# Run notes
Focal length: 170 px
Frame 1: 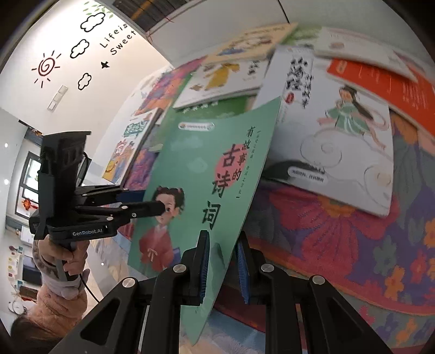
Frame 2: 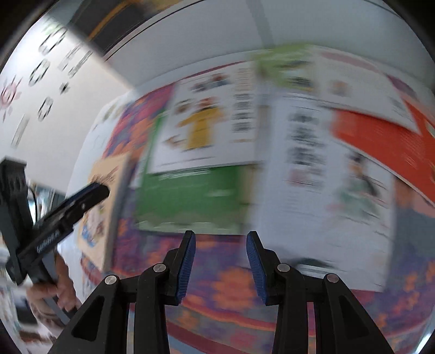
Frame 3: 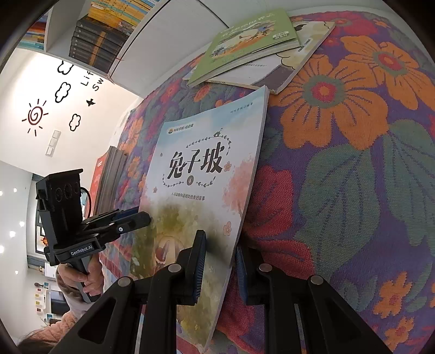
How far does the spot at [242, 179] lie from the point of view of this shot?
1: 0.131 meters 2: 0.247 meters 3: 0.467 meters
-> 1
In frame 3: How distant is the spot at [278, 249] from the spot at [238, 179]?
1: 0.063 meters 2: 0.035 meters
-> 1
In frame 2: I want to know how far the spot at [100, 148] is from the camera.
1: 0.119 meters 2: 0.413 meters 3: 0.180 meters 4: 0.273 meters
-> 2
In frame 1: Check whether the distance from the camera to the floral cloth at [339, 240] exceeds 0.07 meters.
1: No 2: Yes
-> 2
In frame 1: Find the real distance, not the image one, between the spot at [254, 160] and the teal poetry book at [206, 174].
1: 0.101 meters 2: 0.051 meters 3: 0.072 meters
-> 2
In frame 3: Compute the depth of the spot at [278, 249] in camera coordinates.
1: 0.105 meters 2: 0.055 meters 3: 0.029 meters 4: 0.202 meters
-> 1
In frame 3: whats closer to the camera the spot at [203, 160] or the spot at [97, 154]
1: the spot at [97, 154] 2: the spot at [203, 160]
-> 2
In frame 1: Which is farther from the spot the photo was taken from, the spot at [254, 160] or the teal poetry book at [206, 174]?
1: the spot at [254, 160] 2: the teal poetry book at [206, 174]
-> 2
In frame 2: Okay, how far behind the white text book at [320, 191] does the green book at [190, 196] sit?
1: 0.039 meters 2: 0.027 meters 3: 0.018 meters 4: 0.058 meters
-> 4
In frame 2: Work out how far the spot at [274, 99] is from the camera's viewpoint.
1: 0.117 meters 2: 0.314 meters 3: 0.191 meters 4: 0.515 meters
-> 3
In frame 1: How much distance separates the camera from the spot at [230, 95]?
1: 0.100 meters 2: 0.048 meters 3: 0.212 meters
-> 3
